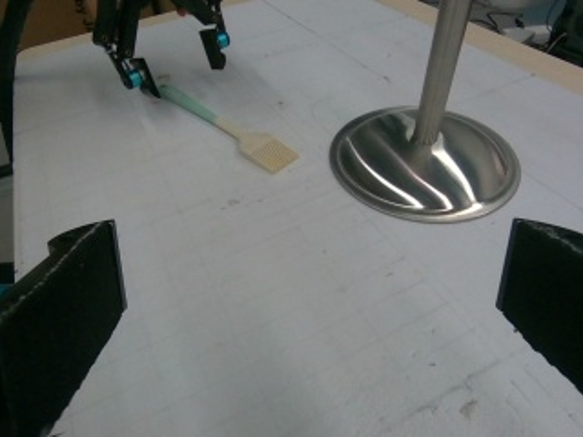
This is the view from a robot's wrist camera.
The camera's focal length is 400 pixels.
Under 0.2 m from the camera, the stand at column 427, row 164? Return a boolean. false
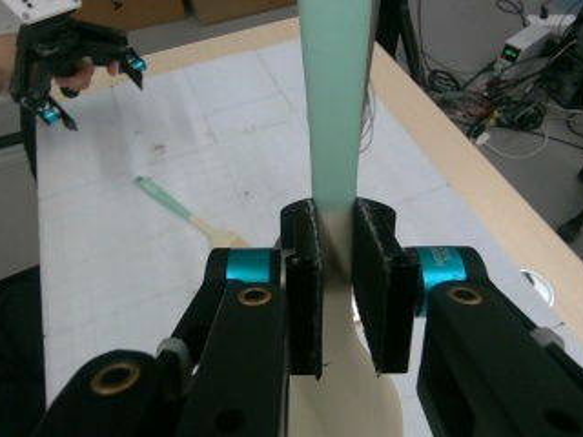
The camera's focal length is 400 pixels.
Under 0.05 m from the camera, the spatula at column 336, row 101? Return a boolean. false
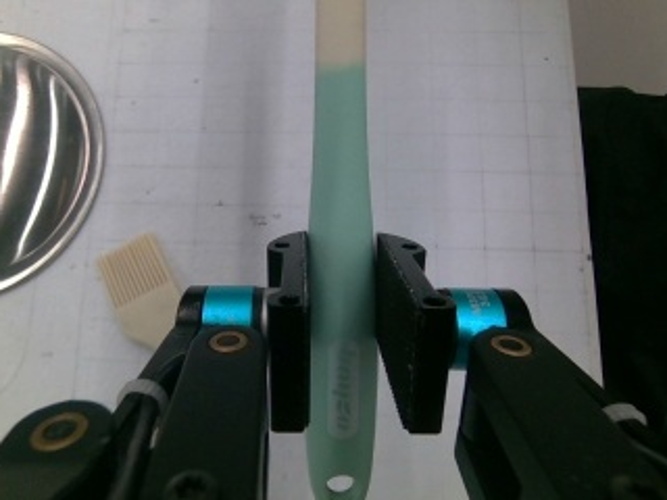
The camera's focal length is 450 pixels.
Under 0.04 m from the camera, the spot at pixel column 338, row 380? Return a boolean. false
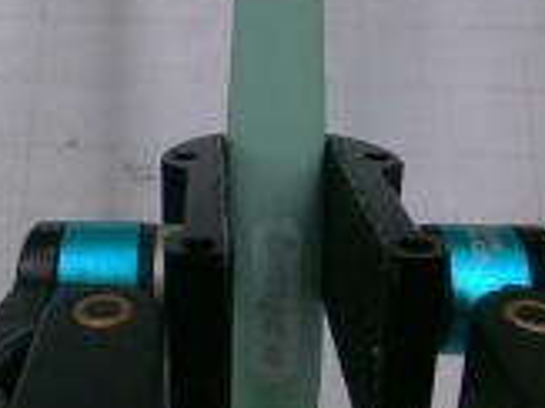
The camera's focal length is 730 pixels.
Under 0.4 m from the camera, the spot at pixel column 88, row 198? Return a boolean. true
